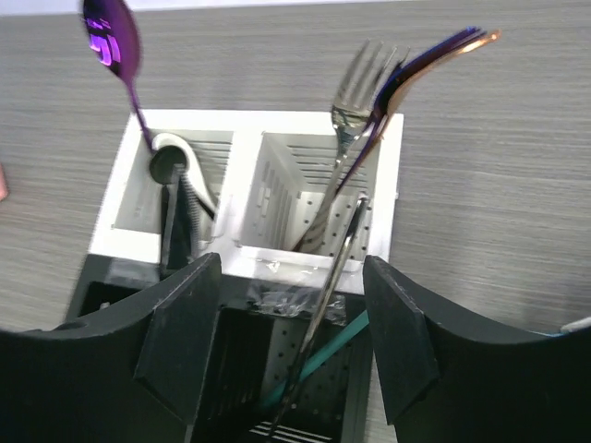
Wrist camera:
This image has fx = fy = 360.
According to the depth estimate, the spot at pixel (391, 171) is 7.9 in from the camera.
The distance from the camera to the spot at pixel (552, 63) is 13.1 in.
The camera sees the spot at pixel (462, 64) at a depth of 13.9 in.
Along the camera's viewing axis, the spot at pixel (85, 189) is 16.4 in out.
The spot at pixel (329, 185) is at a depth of 9.0 in.
